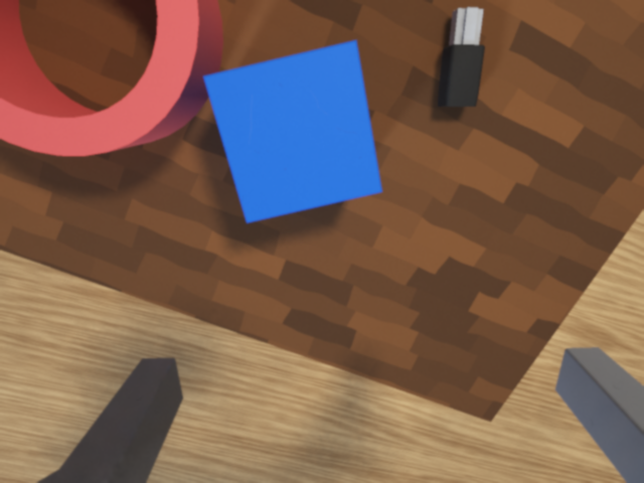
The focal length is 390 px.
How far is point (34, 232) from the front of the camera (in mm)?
207

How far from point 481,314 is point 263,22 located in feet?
0.660

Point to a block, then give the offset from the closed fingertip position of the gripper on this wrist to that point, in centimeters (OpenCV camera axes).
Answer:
[297,131], offset (-2.1, -7.4, 4.8)

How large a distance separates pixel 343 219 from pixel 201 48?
107 millimetres

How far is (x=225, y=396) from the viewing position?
249 mm

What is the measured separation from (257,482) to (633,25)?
0.348 metres

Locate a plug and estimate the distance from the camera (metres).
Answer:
(462,60), 0.178 metres

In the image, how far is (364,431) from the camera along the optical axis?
26.4 cm

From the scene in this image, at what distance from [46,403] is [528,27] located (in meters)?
0.343

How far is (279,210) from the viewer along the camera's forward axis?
15.4 centimetres

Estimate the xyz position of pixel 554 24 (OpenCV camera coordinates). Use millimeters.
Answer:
(113, -105, 189)

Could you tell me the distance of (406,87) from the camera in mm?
194

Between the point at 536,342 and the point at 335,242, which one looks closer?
the point at 335,242

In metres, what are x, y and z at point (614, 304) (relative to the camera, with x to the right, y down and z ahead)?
(0.182, 0.039, 0.243)

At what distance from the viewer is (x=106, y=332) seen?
9.02 inches

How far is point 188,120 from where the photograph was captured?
0.623 ft

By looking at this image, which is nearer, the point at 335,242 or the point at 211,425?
the point at 335,242

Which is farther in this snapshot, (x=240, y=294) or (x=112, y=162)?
(x=240, y=294)

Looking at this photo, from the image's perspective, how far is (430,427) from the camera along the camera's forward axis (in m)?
0.266
